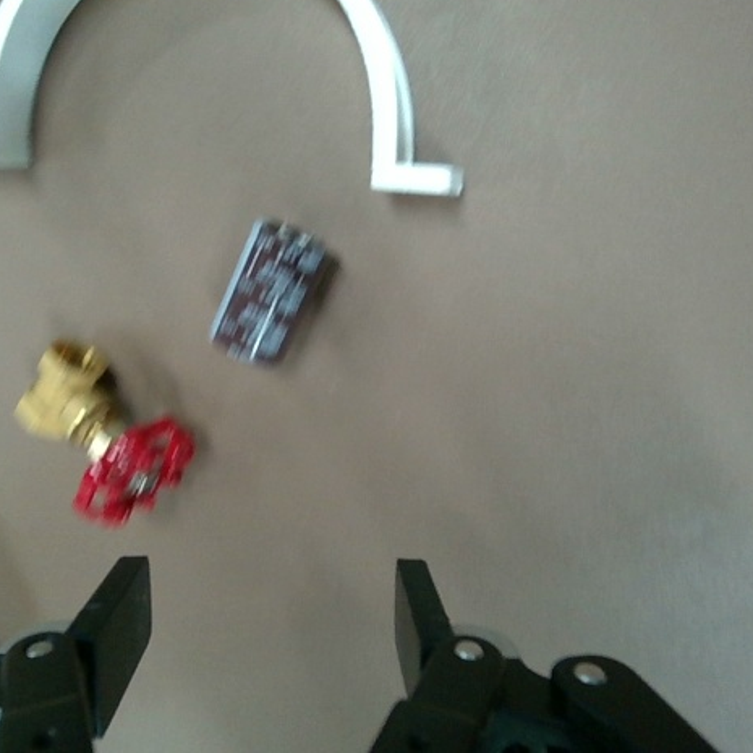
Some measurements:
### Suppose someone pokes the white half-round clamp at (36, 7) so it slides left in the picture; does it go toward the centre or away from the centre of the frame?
away from the centre

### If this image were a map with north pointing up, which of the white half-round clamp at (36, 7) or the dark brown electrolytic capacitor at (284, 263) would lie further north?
the white half-round clamp

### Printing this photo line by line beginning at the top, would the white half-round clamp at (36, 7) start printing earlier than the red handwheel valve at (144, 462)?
yes

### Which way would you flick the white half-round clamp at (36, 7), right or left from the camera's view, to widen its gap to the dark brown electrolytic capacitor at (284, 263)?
left

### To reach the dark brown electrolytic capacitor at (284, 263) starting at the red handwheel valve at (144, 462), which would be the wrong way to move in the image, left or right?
left

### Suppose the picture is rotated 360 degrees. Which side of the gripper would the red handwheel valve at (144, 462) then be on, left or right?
left

